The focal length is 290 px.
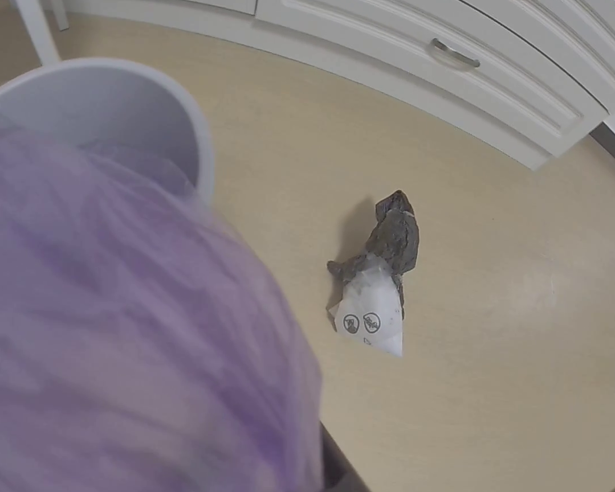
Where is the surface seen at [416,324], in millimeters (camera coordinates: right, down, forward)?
(169, 120, 447)

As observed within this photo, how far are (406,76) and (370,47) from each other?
0.337 feet

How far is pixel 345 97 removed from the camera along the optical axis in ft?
1.94

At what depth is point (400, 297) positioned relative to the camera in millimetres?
382

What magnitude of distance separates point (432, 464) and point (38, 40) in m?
0.82

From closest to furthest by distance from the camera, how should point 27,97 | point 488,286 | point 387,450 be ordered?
point 27,97, point 387,450, point 488,286

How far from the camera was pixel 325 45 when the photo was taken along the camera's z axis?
0.55 meters

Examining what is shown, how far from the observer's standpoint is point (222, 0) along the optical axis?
467 mm

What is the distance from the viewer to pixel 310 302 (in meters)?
0.41

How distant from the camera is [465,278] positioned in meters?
0.51

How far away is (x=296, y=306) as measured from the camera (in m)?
0.40

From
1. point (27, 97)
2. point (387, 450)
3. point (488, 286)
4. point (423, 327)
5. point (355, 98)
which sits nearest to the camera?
point (27, 97)

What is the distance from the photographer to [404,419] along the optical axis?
391 mm

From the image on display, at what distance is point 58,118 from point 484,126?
804 mm

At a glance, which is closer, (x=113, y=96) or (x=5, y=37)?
(x=113, y=96)

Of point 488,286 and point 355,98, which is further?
point 355,98

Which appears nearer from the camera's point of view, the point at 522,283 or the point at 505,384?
the point at 505,384

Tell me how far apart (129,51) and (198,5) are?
18.3cm

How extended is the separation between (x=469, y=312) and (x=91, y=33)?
99.4cm

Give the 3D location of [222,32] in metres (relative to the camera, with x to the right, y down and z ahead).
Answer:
(-0.176, -0.481, 0.547)

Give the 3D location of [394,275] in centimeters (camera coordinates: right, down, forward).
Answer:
(11.2, 3.9, 38.2)

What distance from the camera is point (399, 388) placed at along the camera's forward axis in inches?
15.94
